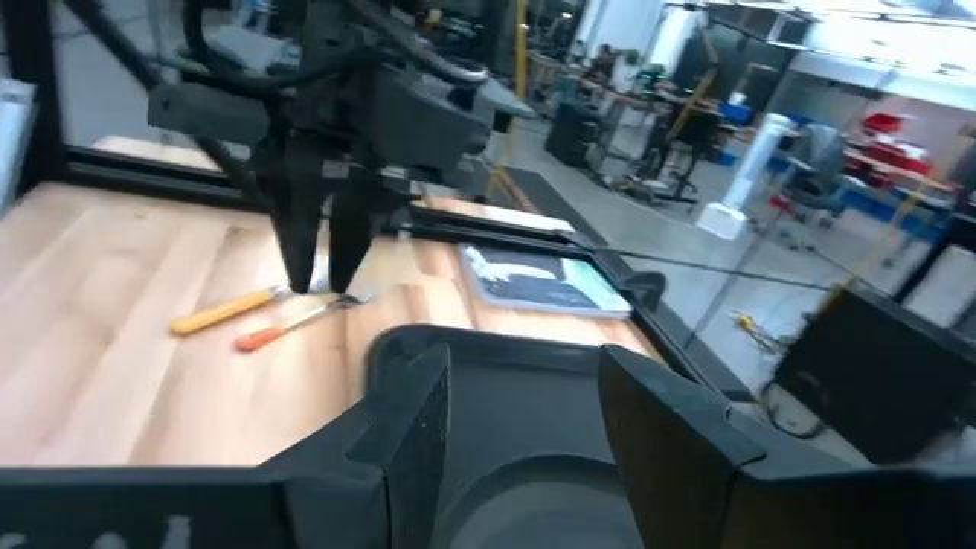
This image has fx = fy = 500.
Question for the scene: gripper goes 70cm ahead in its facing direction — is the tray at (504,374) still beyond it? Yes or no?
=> No.
